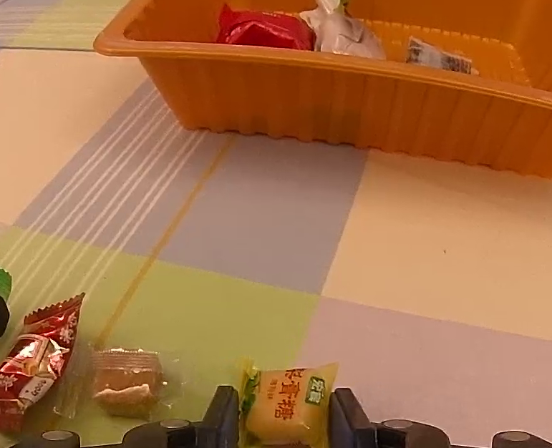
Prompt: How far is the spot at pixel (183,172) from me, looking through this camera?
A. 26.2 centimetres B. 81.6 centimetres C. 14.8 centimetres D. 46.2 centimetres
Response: A

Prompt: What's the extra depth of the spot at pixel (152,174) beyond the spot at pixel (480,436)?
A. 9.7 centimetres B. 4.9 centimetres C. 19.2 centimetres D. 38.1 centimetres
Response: A

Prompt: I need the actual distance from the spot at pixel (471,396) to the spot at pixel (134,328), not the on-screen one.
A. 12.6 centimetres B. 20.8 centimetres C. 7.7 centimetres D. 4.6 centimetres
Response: A

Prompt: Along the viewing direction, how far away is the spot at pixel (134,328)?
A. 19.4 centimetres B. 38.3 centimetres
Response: A

